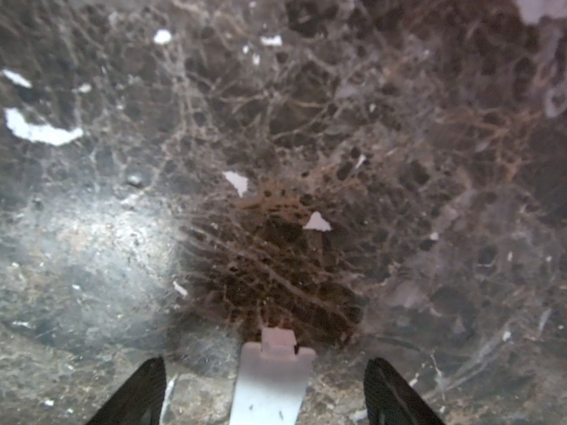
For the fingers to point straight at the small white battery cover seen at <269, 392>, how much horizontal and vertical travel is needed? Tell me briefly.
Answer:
Approximately 0.3 cm right and 0.9 cm down.
